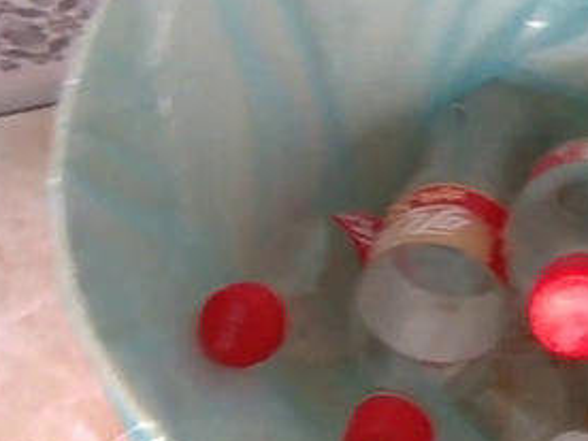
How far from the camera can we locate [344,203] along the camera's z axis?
0.428 metres

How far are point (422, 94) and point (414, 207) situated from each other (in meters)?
0.098

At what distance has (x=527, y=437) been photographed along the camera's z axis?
31.0 cm

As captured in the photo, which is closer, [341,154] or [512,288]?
[512,288]

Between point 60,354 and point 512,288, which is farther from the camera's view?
point 60,354

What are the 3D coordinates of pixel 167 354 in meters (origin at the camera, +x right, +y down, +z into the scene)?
(-0.038, 0.041, 0.263)

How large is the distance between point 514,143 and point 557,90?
0.036m

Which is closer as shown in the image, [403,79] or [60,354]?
[403,79]

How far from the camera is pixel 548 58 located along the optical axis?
39.4 centimetres

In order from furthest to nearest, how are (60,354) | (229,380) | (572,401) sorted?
(60,354) > (572,401) > (229,380)

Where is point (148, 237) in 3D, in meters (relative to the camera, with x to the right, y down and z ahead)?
(-0.049, 0.006, 0.292)

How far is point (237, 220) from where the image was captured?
359 mm

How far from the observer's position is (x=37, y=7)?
0.584 m

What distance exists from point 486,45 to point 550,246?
5.47 inches

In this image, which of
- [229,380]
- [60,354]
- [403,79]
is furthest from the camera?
[60,354]

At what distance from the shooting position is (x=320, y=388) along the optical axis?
0.322 m

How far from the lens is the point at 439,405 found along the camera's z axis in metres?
0.317

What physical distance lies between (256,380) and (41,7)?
376 millimetres

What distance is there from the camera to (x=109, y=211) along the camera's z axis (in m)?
0.277

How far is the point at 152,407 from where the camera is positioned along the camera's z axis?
0.749 feet

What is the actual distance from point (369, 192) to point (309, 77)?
0.089 metres

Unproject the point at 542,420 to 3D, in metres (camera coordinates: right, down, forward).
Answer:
(0.095, 0.077, 0.313)

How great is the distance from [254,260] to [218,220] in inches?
1.06
